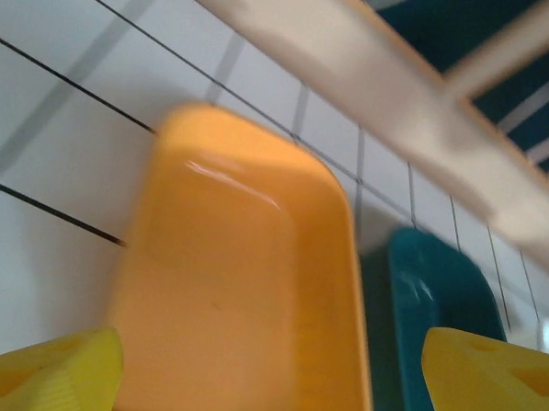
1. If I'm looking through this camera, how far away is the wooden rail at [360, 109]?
49.0 cm
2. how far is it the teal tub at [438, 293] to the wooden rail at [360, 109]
25.1 cm
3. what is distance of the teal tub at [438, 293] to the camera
40.9 cm
